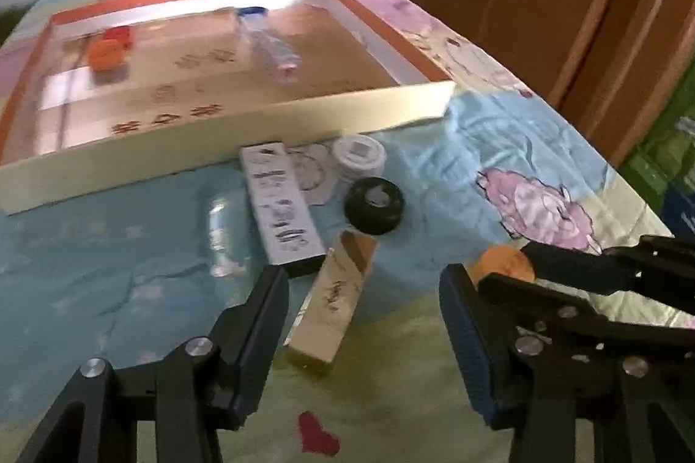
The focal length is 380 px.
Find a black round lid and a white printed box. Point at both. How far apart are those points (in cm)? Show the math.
Black round lid: pixel (374, 206), depth ≈ 18.3 cm
White printed box: pixel (281, 209), depth ≈ 17.3 cm
Difference across the image ≈ 4.4 cm
Depth difference = 18.3 − 17.3 = 1.0 cm
Distance = √(difference across the image² + depth difference²) = √(4.4² + 1.0²) = 4.5 cm
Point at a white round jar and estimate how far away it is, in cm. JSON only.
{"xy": [359, 157], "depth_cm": 20.5}
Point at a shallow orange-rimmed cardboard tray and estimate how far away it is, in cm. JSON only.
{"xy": [224, 140], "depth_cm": 18.9}
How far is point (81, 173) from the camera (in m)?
0.151
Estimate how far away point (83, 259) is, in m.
0.137
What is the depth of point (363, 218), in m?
0.181
